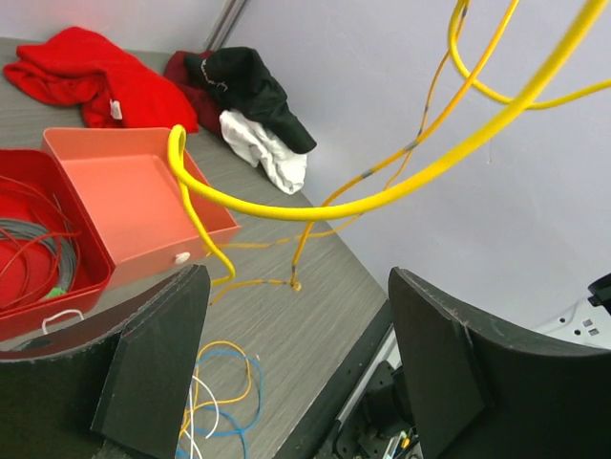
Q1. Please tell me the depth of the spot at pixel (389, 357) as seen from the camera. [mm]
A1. roughly 663mm

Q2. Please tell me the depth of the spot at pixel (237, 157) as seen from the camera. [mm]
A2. roughly 737mm

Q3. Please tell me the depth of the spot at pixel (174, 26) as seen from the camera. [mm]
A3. roughly 752mm

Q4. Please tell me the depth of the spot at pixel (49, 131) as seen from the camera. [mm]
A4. roughly 437mm

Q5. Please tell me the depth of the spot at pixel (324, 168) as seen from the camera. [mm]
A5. roughly 819mm

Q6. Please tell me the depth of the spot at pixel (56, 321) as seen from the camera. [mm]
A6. roughly 376mm

